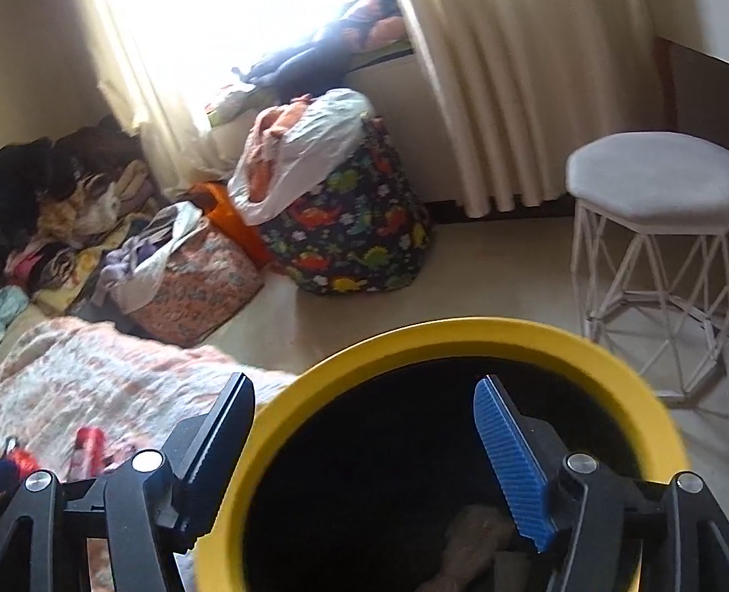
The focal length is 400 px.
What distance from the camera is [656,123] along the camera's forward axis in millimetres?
840

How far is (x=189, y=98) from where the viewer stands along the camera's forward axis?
1.48 metres

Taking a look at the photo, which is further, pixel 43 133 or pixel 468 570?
pixel 43 133

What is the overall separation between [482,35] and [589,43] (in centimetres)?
28.9

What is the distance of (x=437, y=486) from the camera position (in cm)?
33.0

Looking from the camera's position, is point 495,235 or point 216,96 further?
point 216,96

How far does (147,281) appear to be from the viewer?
4.131 ft

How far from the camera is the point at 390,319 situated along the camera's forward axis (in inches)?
46.83

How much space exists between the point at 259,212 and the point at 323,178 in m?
0.21

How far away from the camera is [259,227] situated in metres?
1.25

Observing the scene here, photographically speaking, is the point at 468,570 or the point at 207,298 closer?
the point at 468,570

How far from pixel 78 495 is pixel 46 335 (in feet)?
2.76

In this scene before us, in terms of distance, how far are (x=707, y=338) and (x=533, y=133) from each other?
730mm

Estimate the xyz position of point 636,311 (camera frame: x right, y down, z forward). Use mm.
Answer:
(673, 44, 832)

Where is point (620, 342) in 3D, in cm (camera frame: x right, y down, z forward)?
(59.1, 11.4, 79.3)

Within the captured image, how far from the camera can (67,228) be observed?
1390mm

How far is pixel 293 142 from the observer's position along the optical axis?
1.01 metres

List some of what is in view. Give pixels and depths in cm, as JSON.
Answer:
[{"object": "crumpled plastic bag", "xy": [460, 572], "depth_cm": 29.5}]
